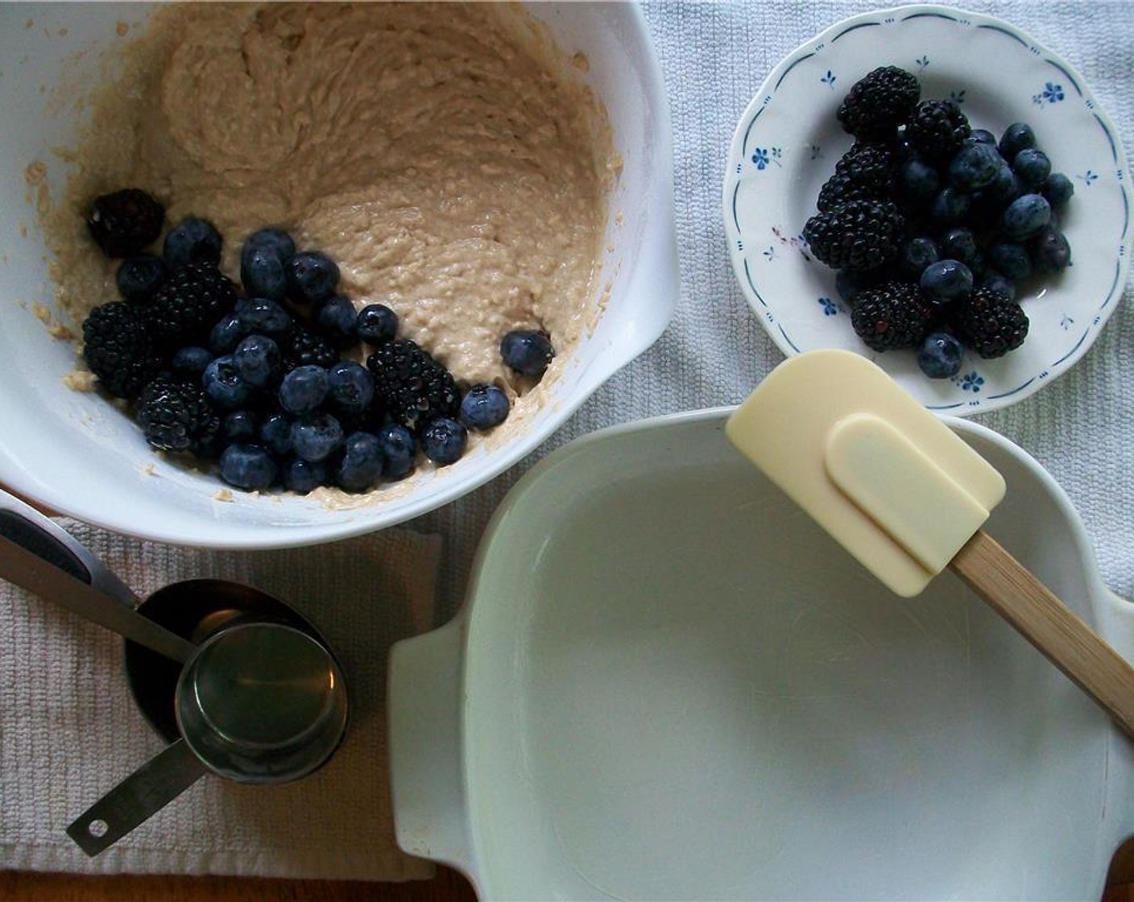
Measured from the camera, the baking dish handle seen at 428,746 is 49 cm away.
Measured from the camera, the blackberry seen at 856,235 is 52 cm away.
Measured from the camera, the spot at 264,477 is 48 cm away.
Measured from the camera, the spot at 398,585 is 53 cm away.
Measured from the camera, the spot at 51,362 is 47 cm away.
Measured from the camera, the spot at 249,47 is 50 cm away.
